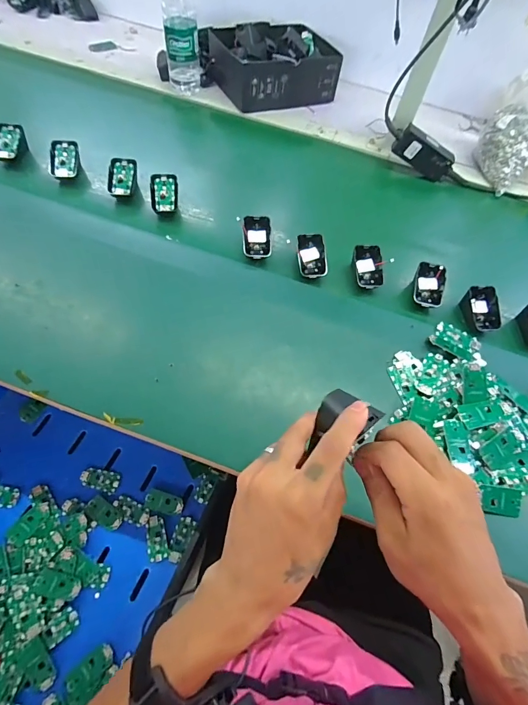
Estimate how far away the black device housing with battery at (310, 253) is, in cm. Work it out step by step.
Endpoints: (309, 234), (314, 279)
Actual size ≈ 7.1 cm
Size in the image = √((314 − 309)² + (279 − 234)²) = 45 px
Focal length ≈ 360 px
Distance = focal length × actual size / size in the image = 360 × 7.1 / 45 = 56.8 cm
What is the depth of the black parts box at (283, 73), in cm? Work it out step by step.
Endpoints: (209, 67), (341, 67)
Actual size ≈ 29.6 cm
Size in the image = 341 − 209 = 132 px
Distance = focal length × actual size / size in the image = 360 × 29.6 / 132 = 80.7 cm
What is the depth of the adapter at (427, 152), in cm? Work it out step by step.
Endpoints: (400, 136), (447, 173)
Actual size ≈ 11.7 cm
Size in the image = √((447 − 400)² + (173 − 136)²) = 60 px
Distance = focal length × actual size / size in the image = 360 × 11.7 / 60 = 70.2 cm
